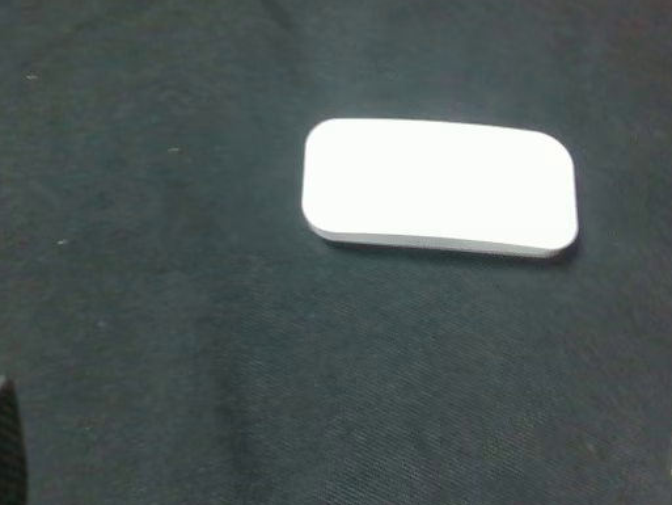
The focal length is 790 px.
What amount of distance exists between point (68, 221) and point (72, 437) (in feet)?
0.361

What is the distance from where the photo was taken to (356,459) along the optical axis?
0.346 metres

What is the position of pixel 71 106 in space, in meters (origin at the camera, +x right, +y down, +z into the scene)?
(-0.141, -0.077, 0.420)

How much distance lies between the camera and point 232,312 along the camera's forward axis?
37.7 centimetres

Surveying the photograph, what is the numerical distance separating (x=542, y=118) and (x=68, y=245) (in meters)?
0.257

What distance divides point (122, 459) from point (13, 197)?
0.148 m

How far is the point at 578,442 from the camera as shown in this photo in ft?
1.158

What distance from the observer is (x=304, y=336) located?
1.223ft

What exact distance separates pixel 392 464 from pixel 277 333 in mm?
79

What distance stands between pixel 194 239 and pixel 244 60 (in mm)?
110

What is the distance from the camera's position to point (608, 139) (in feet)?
1.414

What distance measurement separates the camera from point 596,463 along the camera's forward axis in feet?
1.144

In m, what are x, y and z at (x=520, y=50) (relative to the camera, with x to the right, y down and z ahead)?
(0.104, -0.114, 0.450)

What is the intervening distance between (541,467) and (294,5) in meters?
0.278

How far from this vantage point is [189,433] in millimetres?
347

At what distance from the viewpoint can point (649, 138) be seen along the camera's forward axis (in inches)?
17.02

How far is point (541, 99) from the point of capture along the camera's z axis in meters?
0.439

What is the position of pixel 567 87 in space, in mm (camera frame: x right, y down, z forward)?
(128, -92, 443)
